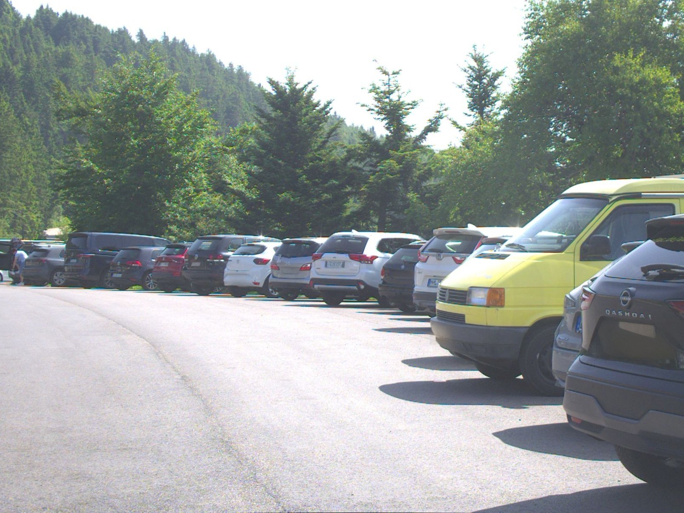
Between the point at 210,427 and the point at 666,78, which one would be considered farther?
the point at 666,78

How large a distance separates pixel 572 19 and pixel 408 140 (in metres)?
18.0

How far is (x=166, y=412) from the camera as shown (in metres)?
11.7

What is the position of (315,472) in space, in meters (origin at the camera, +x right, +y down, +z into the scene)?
(-0.16, 1.30, 8.88)

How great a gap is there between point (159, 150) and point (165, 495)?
52.9 m

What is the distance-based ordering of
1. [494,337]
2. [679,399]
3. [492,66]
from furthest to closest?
1. [492,66]
2. [494,337]
3. [679,399]

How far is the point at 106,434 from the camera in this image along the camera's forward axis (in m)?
10.5

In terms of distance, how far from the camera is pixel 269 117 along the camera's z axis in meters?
54.2

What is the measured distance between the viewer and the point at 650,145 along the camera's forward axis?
33.1 metres

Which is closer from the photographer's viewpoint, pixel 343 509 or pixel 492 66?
pixel 343 509

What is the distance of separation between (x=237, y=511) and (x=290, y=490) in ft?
2.09

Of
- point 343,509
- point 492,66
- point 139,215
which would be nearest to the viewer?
point 343,509

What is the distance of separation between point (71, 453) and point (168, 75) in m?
50.8

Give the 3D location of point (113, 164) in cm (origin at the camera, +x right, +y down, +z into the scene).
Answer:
(-959, -385, 6147)

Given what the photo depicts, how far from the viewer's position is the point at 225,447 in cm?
989

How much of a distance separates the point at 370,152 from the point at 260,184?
7618 millimetres

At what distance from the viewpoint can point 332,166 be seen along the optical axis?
52647mm

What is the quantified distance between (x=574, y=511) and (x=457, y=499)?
2.25ft

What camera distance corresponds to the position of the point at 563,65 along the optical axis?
34.6 metres

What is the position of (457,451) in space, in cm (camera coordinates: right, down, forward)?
(76, 127, 960)

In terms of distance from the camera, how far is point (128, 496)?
8167mm

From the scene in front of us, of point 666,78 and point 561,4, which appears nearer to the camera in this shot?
point 666,78

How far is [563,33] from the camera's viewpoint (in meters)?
35.6
